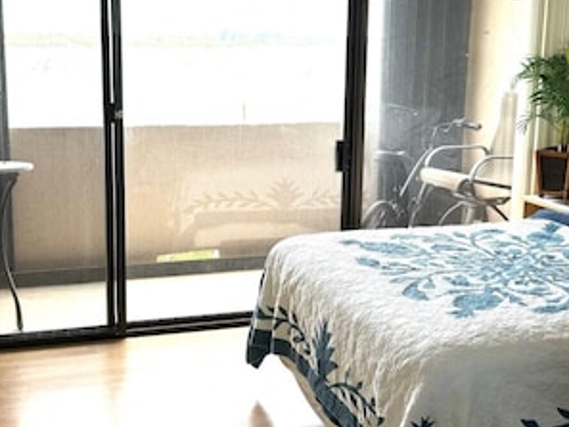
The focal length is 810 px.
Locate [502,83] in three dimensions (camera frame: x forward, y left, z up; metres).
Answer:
(4.67, -1.26, 0.75)

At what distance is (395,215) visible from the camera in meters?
4.71

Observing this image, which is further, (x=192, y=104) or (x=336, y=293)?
(x=192, y=104)

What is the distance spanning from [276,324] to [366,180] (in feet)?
4.81

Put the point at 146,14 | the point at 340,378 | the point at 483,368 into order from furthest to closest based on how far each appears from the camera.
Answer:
the point at 146,14
the point at 340,378
the point at 483,368

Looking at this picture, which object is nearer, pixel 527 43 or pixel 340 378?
pixel 340 378

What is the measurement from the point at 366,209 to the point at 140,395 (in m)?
1.75

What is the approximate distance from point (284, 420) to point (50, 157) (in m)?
1.75

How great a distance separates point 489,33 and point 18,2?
2.57 metres

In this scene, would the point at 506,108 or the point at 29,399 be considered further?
the point at 506,108

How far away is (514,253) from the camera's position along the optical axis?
3304mm

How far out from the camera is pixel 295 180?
452 cm

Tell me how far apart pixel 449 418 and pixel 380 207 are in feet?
8.33

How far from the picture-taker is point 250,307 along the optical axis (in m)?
4.55

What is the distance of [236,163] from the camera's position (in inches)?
173

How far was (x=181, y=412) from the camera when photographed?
3410 mm

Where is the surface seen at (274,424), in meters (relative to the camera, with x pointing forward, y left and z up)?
(3.35, 0.04, -0.86)

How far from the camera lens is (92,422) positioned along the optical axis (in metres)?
3.30

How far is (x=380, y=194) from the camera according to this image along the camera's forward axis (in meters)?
4.65

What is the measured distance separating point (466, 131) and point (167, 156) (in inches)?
69.1

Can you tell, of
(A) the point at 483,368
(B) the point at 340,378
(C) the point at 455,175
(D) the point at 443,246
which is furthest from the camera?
(C) the point at 455,175

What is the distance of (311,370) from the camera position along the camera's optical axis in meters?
3.00

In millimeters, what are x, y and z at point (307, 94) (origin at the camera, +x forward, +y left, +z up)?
(4408, -125, 651)
